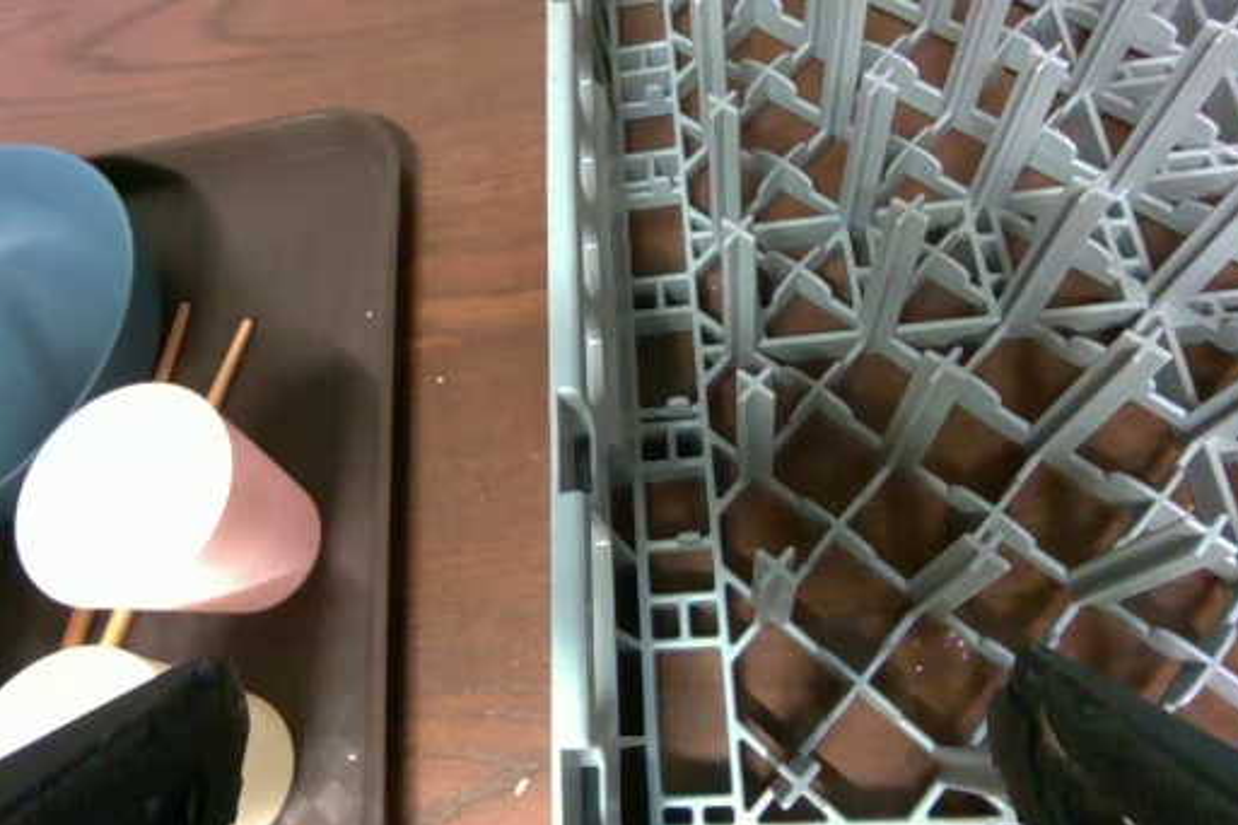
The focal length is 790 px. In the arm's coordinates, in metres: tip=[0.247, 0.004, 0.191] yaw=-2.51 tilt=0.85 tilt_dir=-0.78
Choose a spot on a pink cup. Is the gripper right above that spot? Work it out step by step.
Pink cup: pixel (167, 522)
Spot straight below the gripper: (709, 748)
Gap right in the image ≈ -0.163 m
Gap up in the image ≈ 0.065 m
Image right, in the arm's axes = (cos(yaw), sin(yaw)) = (cos(-2.51), sin(-2.51)) = (-0.807, -0.590)
Image up, in the arm's axes = (-sin(yaw), cos(yaw)) = (0.590, -0.807)
Move = gap right · image right + gap up · image up = -0.163 · (-0.807, -0.590) + 0.065 · (0.590, -0.807) = (0.170, 0.044) m
Goal = tip + move = (0.247, 0.004) + (0.170, 0.044) = (0.417, 0.048) m
Distance to move = √(0.170² + 0.044²) = 0.176 m
Lined up (within 0.02 m)? 0.176 ≥ 0.02, so no
